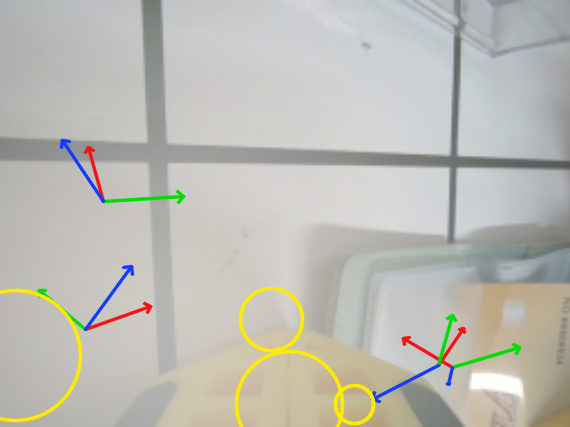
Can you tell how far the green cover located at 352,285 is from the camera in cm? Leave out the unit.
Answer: 9.9
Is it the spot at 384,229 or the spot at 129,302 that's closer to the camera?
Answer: spot at 129,302
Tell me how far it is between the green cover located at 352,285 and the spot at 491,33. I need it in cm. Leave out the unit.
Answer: 10.8
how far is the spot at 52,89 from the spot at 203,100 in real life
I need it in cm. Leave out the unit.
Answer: 2.8
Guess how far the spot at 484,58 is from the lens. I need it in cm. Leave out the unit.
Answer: 12.8
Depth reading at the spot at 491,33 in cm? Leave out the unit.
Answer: 12.9
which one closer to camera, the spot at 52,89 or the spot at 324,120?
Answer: spot at 52,89
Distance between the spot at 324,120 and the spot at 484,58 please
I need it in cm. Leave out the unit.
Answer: 7.8
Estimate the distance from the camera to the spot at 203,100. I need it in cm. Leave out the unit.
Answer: 7.8
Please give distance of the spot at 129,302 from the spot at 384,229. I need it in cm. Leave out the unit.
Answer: 7.4
